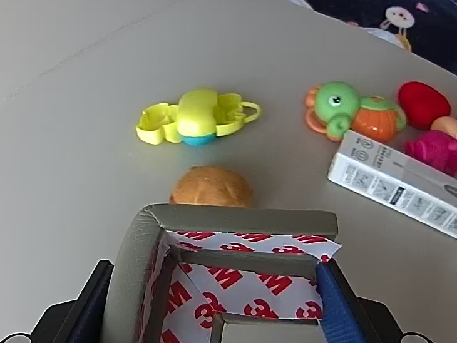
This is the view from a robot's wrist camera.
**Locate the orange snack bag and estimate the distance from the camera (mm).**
Not visible

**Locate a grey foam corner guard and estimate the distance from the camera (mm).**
148,290, 96 mm

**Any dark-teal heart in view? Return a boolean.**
False

